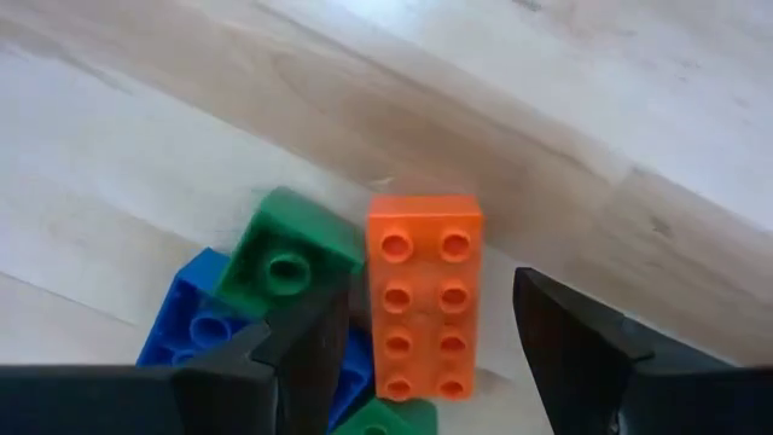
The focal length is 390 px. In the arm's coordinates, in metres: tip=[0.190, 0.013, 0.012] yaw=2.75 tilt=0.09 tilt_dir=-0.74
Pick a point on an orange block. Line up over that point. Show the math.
Orange block: at (425, 242)
Going straight down, the gripper lands at: (427, 287)
Error right in the picture ≈ -0.001 m
Error up in the picture ≈ 0.013 m
Picture right, in the arm's axes = (cos(yaw), sin(yaw)) = (cos(2.75), sin(2.75)) = (-0.924, 0.382)
Picture up, in the arm's axes = (-sin(yaw), cos(yaw)) = (-0.382, -0.924)
Move = error right × picture right + error up × picture up = -0.001 × (-0.924, 0.382) + 0.013 × (-0.382, -0.924) = (-0.004, -0.012) m
Target = tip + move = (0.190, 0.013) + (-0.004, -0.012) = (0.186, 0.001) m
Length of the move = √((-0.004)² + (-0.012)²) = 0.013 m
Lined up already (within 0.02 m)? 0.013 < 0.02, so yes
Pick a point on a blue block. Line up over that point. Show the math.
Blue block: at (197, 324)
Going straight down, the gripper lands at: (427, 287)
Error right in the picture ≈ -0.069 m
Error up in the picture ≈ -0.016 m
Picture right, in the arm's axes = (cos(yaw), sin(yaw)) = (cos(2.75), sin(2.75)) = (-0.924, 0.382)
Picture up, in the arm's axes = (-sin(yaw), cos(yaw)) = (-0.382, -0.924)
Move = error right × picture right + error up × picture up = -0.069 × (-0.924, 0.382) + (-0.016) × (-0.382, -0.924) = (0.070, -0.012) m
Target = tip + move = (0.190, 0.013) + (0.070, -0.012) = (0.260, 0.001) m
Length of the move = √(0.070² + (-0.012)²) = 0.071 m
Lined up already (within 0.02 m)? 0.071 ≥ 0.02, so no
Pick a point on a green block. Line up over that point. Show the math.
Green block: at (384, 417)
Going straight down, the gripper lands at: (427, 287)
Error right in the picture ≈ -0.013 m
Error up in the picture ≈ -0.053 m
Picture right, in the arm's axes = (cos(yaw), sin(yaw)) = (cos(2.75), sin(2.75)) = (-0.924, 0.382)
Picture up, in the arm's axes = (-sin(yaw), cos(yaw)) = (-0.382, -0.924)
Move = error right × picture right + error up × picture up = -0.013 × (-0.924, 0.382) + (-0.053) × (-0.382, -0.924) = (0.032, 0.044) m
Target = tip + move = (0.190, 0.013) + (0.032, 0.044) = (0.222, 0.057) m
Length of the move = √(0.032² + 0.044²) = 0.054 m
Lined up already (within 0.02 m)? 0.054 ≥ 0.02, so no
